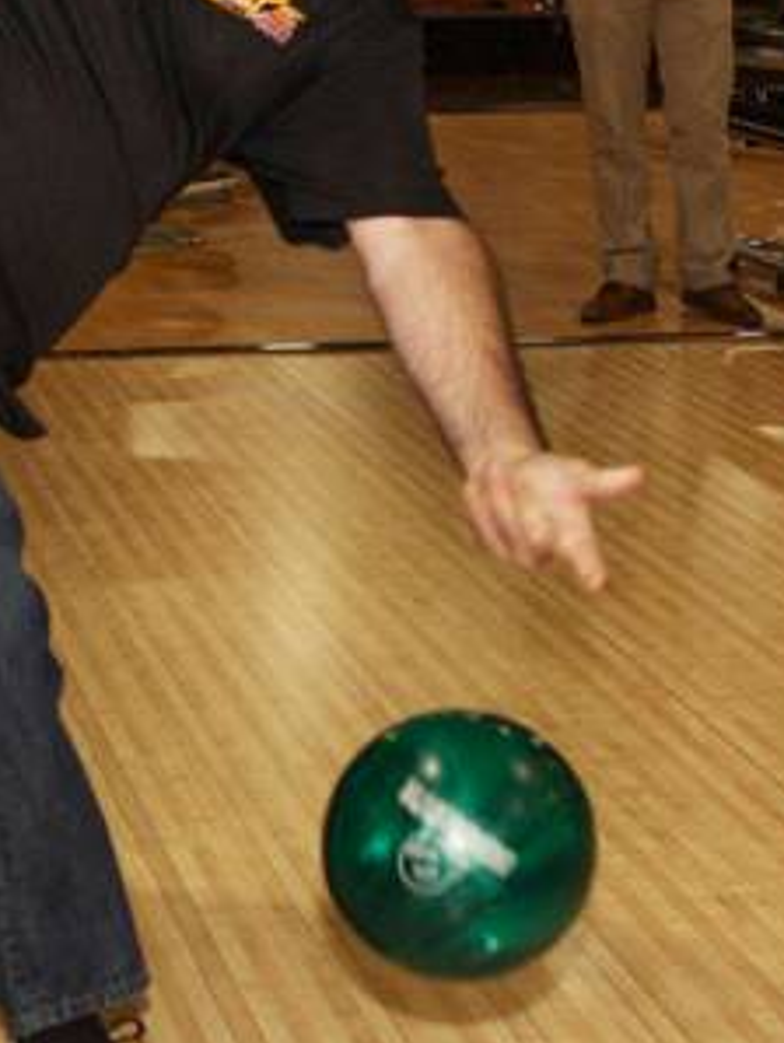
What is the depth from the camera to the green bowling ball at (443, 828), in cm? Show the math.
Opposite edges: (321, 844), (598, 844)
Physical size across the line of sight ≈ 24.5 cm
Apparent size = 598 − 321 = 277 px
Focal length ≈ 3060 px
Distance from the camera = focal length × physical size ÷ apparent size = 3060 × 24.5 ÷ 277 = 270.6 cm
